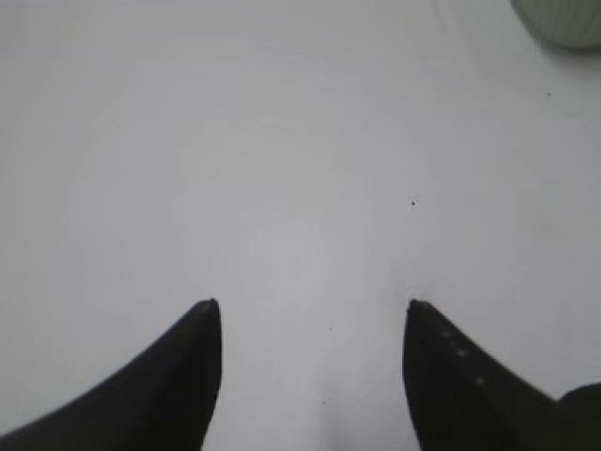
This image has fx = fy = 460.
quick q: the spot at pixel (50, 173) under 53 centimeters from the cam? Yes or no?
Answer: yes
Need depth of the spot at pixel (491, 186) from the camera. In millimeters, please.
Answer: Close to 318 millimeters.
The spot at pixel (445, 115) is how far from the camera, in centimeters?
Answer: Approximately 34.3 centimeters.
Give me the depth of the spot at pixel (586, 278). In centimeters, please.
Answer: Depth: 28.6 centimeters.
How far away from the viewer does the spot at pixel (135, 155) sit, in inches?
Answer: It's 14.1 inches away.
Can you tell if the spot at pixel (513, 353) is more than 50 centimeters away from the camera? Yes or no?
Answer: no
